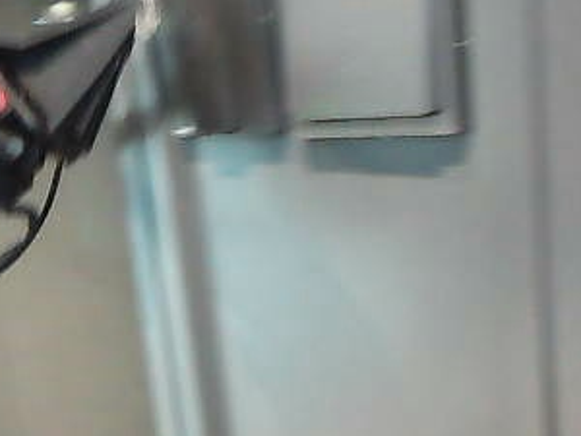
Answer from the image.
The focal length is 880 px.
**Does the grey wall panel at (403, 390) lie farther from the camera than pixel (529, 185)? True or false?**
true

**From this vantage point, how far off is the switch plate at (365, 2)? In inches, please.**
12.4 in

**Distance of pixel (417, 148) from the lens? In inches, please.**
12.6 in

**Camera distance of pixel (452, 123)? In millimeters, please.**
295 mm

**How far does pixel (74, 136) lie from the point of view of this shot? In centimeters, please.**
42.1 cm

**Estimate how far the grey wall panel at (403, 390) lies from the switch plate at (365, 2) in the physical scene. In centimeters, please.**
15.3 cm

